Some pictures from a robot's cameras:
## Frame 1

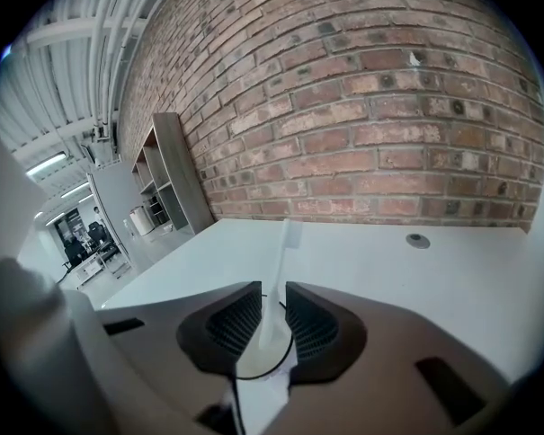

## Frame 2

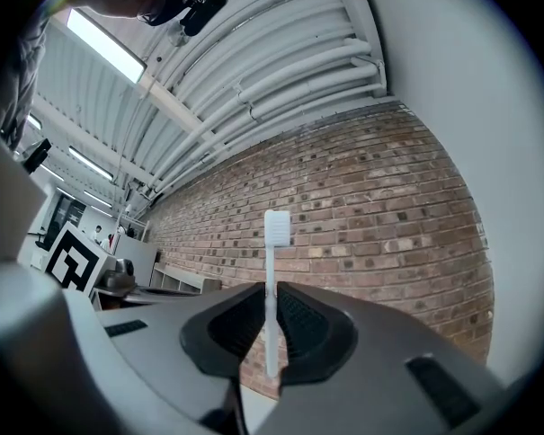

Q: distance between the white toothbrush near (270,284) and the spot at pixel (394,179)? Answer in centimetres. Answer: 71.1cm
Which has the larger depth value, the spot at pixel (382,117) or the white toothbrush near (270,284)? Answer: the spot at pixel (382,117)
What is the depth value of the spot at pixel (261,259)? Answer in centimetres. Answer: 67.6cm
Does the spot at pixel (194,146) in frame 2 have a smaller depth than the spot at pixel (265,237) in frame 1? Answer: no
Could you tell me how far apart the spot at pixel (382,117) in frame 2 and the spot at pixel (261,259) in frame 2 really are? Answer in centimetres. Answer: 116.6cm
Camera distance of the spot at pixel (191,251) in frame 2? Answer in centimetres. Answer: 103.1cm
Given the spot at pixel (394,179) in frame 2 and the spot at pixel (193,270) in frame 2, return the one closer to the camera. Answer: the spot at pixel (394,179) in frame 2
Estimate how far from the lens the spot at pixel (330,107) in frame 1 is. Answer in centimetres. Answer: 24.2cm
